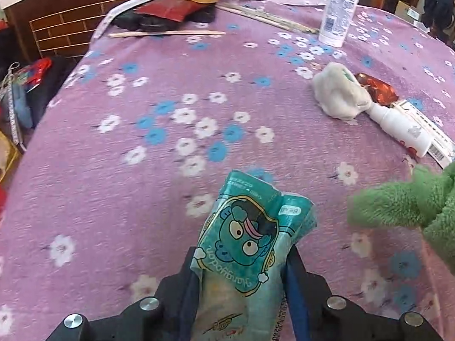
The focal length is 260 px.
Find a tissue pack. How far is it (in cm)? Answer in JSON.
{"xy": [245, 268], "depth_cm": 10.6}
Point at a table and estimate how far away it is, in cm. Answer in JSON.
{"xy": [143, 175], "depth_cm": 20.6}
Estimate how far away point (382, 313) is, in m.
0.154
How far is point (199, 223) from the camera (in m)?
0.187
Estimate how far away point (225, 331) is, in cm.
10.0
